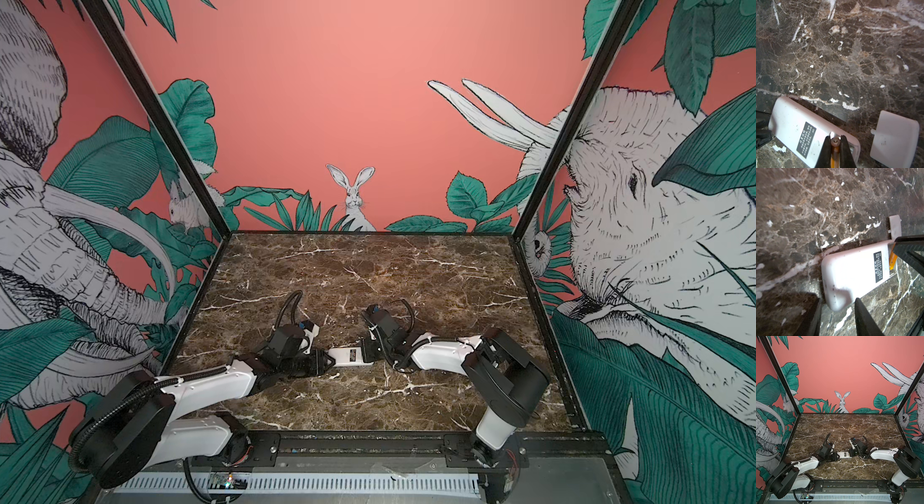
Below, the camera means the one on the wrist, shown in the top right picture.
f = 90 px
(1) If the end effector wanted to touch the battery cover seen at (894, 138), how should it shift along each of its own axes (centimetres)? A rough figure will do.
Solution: 6 to the right / 0 up / 0 back
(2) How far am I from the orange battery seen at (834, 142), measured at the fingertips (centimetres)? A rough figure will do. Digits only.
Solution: 1
